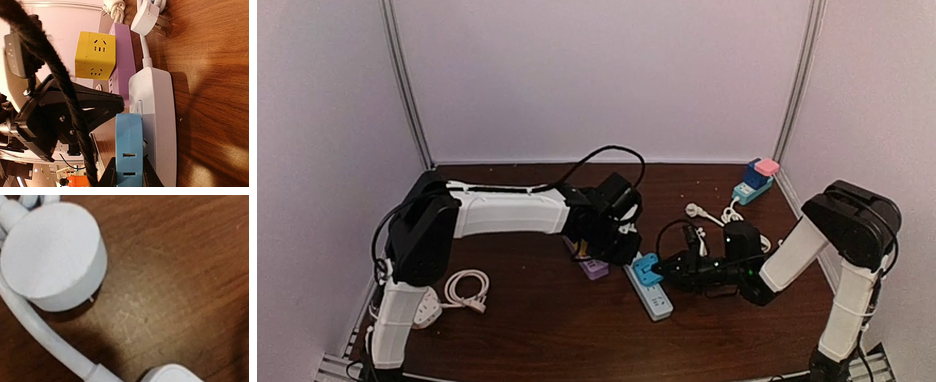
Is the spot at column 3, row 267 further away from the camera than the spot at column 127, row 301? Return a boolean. False
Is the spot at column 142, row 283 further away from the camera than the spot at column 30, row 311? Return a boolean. True
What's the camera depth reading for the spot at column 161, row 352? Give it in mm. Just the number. 128
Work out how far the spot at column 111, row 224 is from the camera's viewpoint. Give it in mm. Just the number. 138
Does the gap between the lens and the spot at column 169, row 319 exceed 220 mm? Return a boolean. False
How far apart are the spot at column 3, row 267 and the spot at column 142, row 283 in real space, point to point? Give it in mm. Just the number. 61
